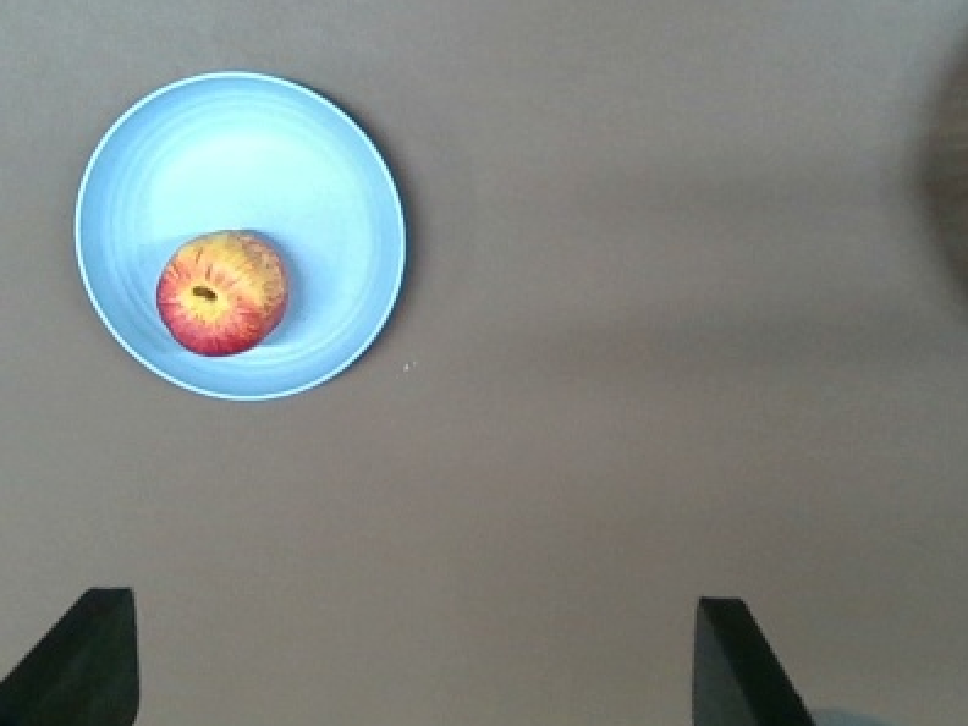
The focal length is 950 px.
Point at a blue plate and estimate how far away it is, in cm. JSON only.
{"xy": [248, 150], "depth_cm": 57.8}
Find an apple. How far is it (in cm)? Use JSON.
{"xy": [218, 294], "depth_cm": 53.7}
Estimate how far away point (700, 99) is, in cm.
57.6
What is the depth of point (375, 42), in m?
0.571
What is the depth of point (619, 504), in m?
0.628
